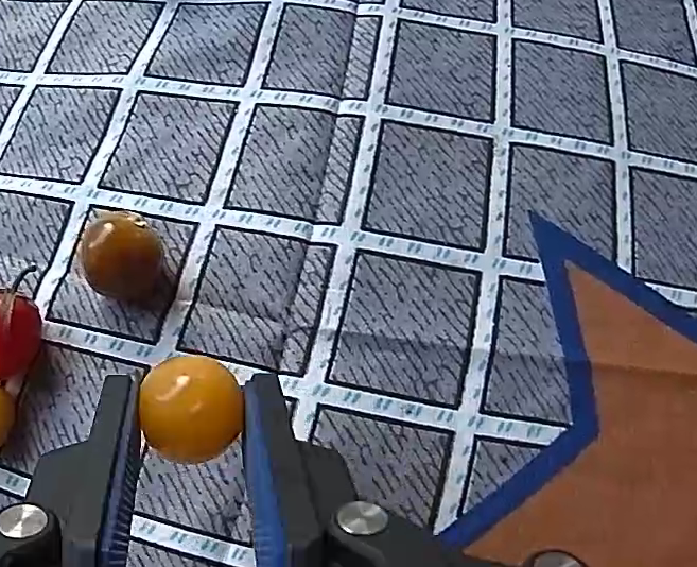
What's the distance from my viewpoint to the spot at (22, 482)? 148 millimeters
Point to a yellow cherry tomato, then give the depth in mm. Don't guess: give "missing" if it isn't shown. (190, 408), 114 millimeters
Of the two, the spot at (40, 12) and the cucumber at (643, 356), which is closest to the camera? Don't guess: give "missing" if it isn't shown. missing
